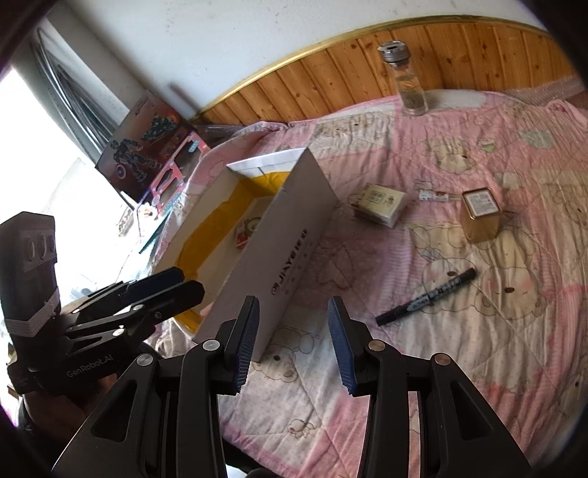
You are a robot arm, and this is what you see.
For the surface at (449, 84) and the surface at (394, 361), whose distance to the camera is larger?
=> It's the surface at (449, 84).
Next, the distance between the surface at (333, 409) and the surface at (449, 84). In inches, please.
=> Around 28.1 inches.
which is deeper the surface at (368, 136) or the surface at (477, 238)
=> The surface at (368, 136) lies farther out.
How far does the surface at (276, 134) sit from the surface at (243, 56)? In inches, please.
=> Around 12.5 inches.
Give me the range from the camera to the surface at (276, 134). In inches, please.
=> Its depth is about 29.6 inches.
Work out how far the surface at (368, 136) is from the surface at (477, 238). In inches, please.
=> That's roughly 14.1 inches.
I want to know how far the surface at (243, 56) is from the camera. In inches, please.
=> Around 21.0 inches.
